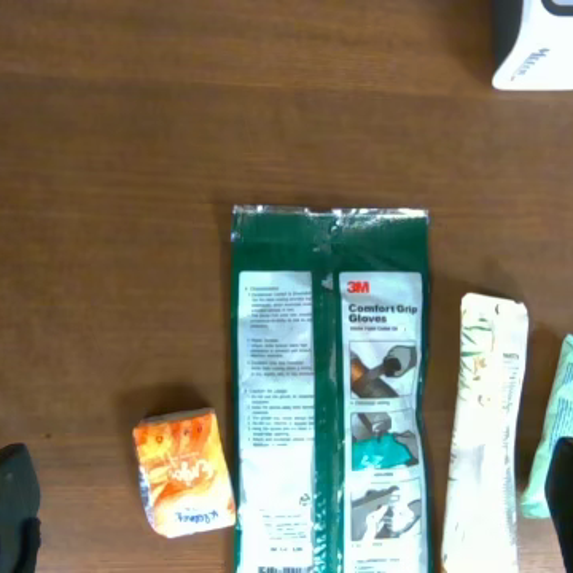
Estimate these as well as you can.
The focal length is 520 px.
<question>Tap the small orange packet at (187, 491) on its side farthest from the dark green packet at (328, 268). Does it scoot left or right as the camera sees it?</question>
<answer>right</answer>
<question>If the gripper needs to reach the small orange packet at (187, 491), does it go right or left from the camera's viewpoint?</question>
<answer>left</answer>
